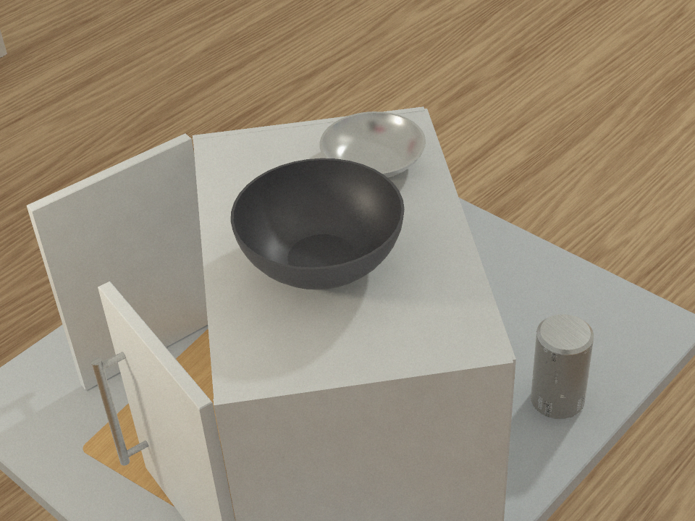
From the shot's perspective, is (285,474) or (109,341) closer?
(285,474)

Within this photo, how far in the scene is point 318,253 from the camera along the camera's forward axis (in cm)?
117.7

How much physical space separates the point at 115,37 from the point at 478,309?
7.893ft

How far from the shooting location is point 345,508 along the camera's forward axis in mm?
1167

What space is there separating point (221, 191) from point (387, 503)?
38.5 cm

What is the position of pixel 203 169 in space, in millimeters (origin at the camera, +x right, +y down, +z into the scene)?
(-164, -103, 1300)

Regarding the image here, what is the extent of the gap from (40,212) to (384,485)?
0.485 metres

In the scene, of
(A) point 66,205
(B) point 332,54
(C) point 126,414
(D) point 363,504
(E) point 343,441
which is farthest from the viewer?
(B) point 332,54

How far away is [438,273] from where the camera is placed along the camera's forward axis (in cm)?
115.2

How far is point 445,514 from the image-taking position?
3.935 ft

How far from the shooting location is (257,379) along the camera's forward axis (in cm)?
105.7

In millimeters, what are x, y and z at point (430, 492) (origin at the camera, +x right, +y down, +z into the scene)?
(85, 238, 1170)

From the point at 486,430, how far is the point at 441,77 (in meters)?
2.038

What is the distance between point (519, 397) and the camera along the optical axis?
1.418 m

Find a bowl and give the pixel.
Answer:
(375, 141)

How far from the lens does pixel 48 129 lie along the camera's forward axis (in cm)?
295.2

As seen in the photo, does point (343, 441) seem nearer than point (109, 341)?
Yes

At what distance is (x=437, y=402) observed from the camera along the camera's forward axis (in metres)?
1.078
